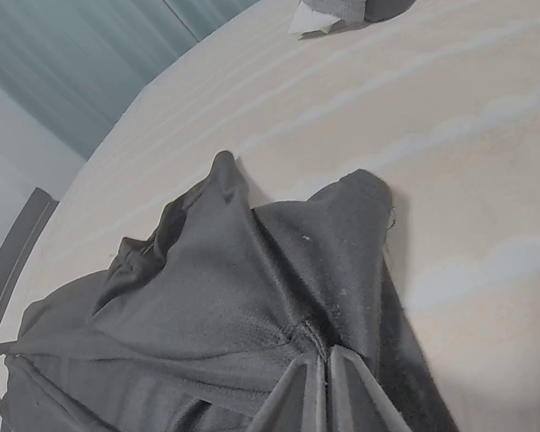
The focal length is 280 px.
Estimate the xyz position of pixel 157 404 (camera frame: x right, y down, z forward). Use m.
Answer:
(-0.068, 0.108, 0.145)

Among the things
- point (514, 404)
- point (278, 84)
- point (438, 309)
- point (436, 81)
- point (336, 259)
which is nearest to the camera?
point (514, 404)

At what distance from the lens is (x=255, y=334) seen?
12.6 centimetres

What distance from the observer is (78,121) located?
2.096 metres

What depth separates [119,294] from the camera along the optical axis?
0.759 feet

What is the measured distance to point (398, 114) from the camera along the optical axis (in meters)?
0.156

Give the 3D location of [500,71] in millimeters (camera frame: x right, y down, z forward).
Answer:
(134, -87, 121)

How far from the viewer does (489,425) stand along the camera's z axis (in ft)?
0.191

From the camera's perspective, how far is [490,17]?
0.491 ft

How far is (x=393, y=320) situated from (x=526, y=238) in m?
0.060

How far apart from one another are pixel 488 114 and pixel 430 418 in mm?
142

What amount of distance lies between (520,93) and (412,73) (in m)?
0.080

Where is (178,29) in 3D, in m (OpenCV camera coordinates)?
(-0.545, -1.027, 1.399)

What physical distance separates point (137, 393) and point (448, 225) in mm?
204

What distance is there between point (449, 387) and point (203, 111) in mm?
422

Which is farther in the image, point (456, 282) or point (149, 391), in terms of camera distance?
point (149, 391)

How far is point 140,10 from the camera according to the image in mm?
1321

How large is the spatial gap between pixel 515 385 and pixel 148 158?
0.502m

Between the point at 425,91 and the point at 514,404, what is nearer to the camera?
the point at 514,404

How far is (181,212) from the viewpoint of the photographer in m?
0.235

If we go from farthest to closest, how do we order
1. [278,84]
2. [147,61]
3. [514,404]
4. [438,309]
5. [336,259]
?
[147,61]
[278,84]
[336,259]
[438,309]
[514,404]

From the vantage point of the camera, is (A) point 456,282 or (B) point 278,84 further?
(B) point 278,84

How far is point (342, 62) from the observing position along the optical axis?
0.782 feet
